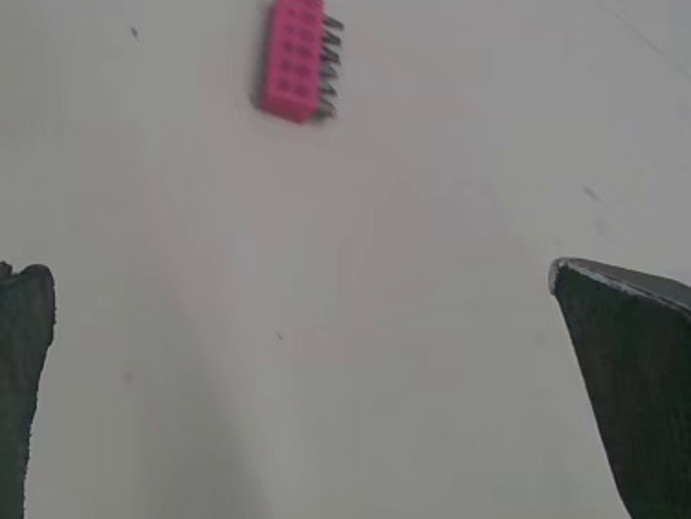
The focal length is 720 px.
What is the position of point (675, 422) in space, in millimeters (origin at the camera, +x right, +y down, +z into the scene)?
(33, 16, 78)

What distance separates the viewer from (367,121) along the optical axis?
0.739 feet

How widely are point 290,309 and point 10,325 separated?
10.6 centimetres

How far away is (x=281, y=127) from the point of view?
20.9 cm

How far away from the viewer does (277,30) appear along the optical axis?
0.214m

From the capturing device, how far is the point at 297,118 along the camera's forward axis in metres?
0.210

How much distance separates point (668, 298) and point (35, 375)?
75mm

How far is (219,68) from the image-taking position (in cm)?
20.8

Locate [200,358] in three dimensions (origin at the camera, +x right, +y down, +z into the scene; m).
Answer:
(-0.034, 0.023, 0.167)

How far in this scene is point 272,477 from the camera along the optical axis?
16.3 centimetres

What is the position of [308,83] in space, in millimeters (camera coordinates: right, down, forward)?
(-11, -51, 209)

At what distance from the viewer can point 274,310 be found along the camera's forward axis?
0.181 meters

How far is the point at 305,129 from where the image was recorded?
0.212 meters

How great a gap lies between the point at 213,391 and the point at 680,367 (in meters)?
0.110

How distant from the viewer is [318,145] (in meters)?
0.212
